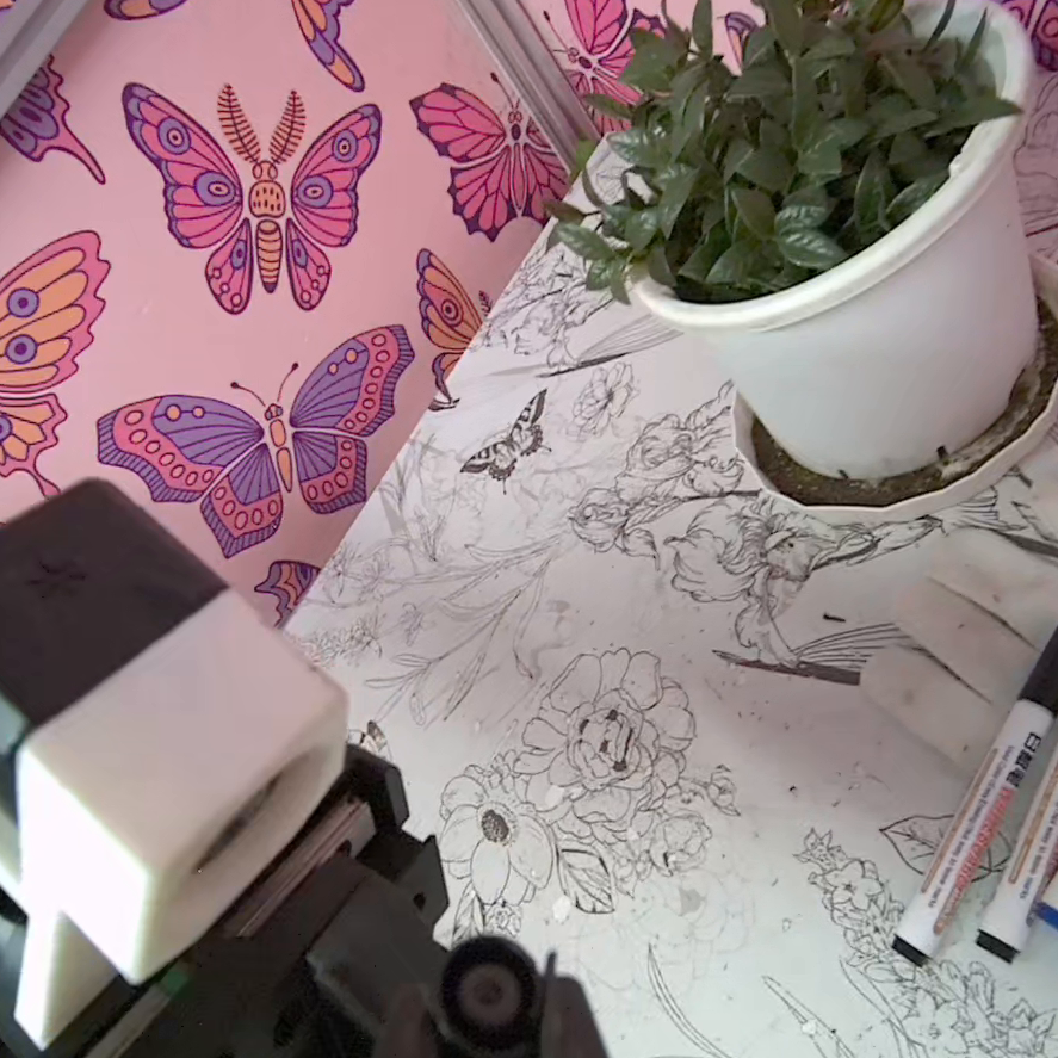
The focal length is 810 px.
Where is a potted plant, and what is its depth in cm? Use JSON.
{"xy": [808, 224], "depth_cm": 31.1}
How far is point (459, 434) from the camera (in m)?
0.68
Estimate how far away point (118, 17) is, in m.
0.59
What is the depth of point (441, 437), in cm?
69.8
